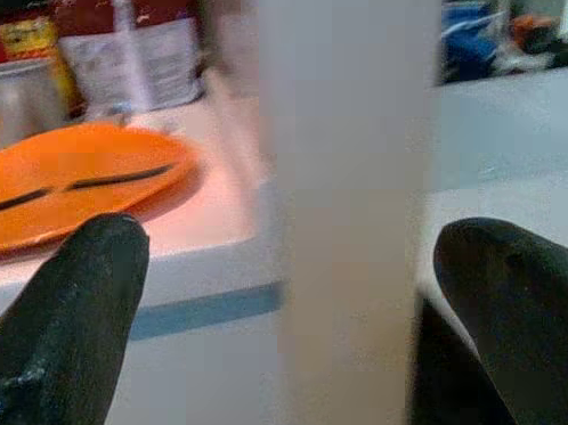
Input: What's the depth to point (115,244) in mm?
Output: 83mm.
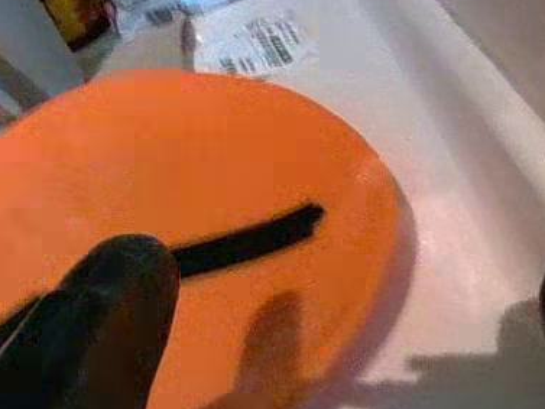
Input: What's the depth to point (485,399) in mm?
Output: 120mm.
